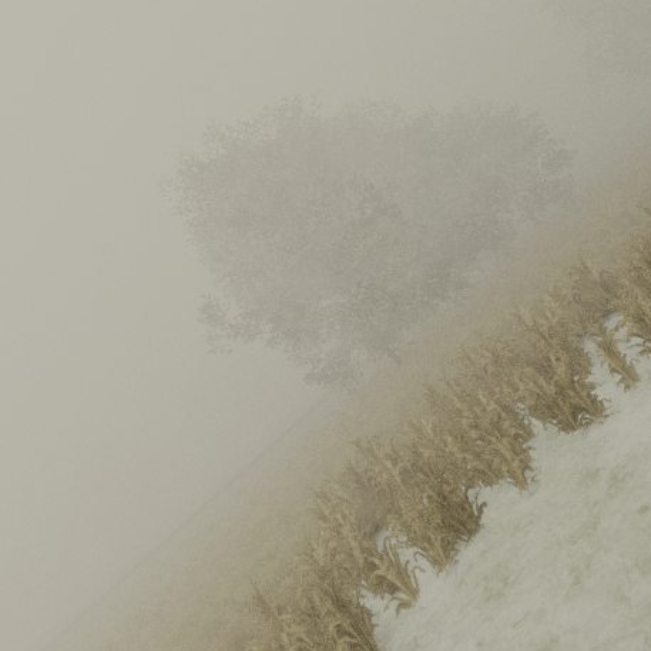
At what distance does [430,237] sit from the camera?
29298 millimetres

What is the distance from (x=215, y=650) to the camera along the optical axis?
1205 centimetres

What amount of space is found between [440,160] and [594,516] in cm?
2586

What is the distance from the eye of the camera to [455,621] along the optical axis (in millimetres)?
7959

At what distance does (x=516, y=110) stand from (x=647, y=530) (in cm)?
3395

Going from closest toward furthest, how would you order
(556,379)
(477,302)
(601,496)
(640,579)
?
1. (640,579)
2. (601,496)
3. (556,379)
4. (477,302)

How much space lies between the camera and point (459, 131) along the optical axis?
3189 centimetres

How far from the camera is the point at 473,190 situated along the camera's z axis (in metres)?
29.0

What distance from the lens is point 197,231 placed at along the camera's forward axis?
2469 cm

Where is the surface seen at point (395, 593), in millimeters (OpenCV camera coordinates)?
(1380, 5077, 9151)

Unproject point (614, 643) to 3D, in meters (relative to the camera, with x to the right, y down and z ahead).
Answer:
(3.55, 3.84, 5.70)

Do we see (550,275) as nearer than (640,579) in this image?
No

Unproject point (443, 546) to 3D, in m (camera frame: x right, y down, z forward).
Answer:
(2.23, 4.05, 8.73)

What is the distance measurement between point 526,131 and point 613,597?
108ft

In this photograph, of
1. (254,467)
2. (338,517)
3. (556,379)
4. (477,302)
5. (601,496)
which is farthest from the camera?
(254,467)

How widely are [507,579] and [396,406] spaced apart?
13.0 m

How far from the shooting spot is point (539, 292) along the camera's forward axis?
18.0 meters

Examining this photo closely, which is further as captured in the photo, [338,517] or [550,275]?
[550,275]

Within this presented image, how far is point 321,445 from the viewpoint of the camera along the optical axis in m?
26.4

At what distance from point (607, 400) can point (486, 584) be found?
4.06 m

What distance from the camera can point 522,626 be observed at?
22.8ft

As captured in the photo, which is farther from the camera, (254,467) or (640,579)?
(254,467)
